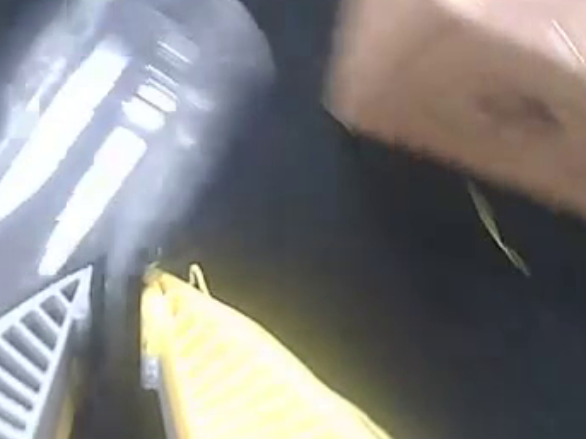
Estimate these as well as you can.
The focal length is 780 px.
Query: What is the depth value of pixel (x=58, y=190)? Tell me briefly.
Result: The depth is 148 mm.
Query: which one is more distant pixel (x=132, y=147) or pixel (x=274, y=52)
Tell me briefly.
Result: Pixel (x=274, y=52) sits farther back.
Query: What's the camera's distance to pixel (x=530, y=269)? Tell me briefly.
Result: 201 mm.
Query: In this picture, how far from the camera is pixel (x=351, y=279)? Tell me briefly.
Result: 183 mm or so.
Query: In this picture, how far from the camera is pixel (x=50, y=11)? Tell me briefly.
Result: Estimated at 175 mm.
Query: Estimate how far from the lens pixel (x=383, y=45) is. Tell me briefly.
Result: Depth: 169 mm.
